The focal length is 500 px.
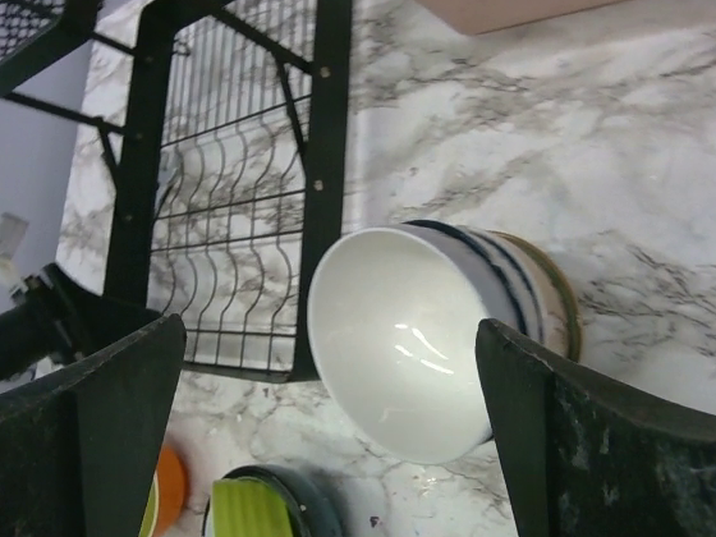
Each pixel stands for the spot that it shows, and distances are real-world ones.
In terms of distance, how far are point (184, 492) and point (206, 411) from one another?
85 millimetres

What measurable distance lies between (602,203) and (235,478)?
32.8 cm

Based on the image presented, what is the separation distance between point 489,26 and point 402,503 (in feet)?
1.181

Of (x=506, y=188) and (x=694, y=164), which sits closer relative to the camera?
(x=694, y=164)

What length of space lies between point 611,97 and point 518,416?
0.937 ft

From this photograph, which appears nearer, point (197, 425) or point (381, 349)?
point (381, 349)

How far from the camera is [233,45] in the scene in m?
0.575

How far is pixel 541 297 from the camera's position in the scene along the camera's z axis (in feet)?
0.775

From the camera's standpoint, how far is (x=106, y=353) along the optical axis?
11.2 centimetres

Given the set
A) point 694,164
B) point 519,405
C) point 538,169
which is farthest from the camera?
point 538,169

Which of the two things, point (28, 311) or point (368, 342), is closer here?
point (368, 342)

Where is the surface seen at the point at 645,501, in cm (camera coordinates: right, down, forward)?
(3.7, 3.0, 6.5)

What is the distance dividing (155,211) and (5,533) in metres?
0.590

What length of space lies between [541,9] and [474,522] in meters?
0.351

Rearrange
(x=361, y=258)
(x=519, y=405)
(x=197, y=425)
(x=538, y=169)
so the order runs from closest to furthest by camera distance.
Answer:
(x=519, y=405)
(x=361, y=258)
(x=538, y=169)
(x=197, y=425)

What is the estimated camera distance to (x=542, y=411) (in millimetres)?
99

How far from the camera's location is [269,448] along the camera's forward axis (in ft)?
1.520

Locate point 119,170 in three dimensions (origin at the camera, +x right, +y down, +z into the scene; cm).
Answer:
(-27.1, -11.1, 55.9)

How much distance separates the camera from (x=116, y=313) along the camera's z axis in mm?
487

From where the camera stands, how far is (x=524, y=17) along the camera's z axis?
13.73 inches

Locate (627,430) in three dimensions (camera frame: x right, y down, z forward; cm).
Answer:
(3.7, 2.2, 7.0)

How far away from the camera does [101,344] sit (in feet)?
1.533

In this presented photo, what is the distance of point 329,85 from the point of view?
413 millimetres
